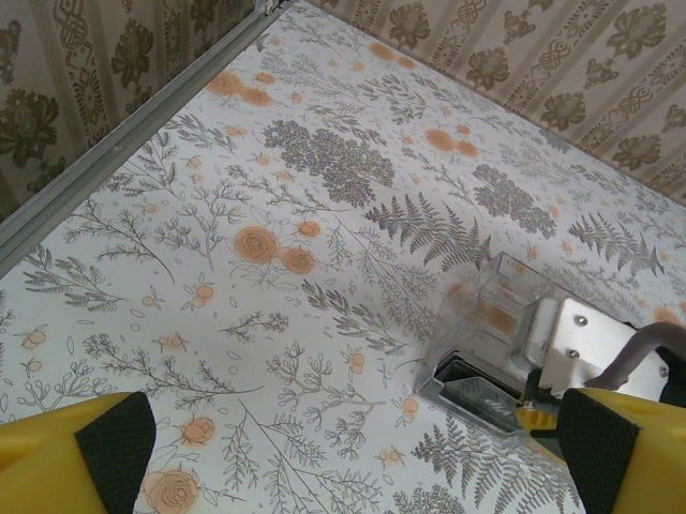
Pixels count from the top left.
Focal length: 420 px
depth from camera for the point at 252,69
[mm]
505 mm
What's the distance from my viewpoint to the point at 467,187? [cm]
52.0 cm
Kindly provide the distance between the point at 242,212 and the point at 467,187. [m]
0.283 m
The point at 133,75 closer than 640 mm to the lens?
Yes
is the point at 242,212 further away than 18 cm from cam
Yes
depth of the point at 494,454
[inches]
13.8 in
